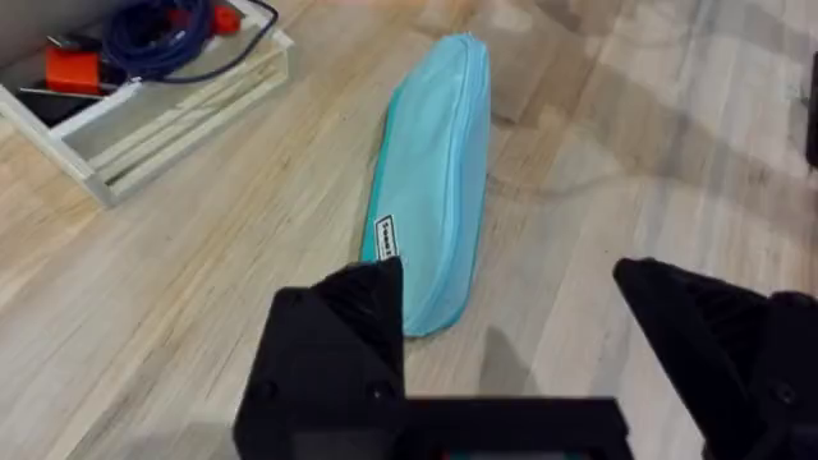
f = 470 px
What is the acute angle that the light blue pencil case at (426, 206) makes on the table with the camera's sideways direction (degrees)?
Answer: 84°
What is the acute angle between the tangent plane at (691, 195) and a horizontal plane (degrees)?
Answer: 0°
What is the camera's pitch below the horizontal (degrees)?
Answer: 62°
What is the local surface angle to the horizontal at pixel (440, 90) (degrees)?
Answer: 42°
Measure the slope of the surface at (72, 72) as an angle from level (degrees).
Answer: 17°
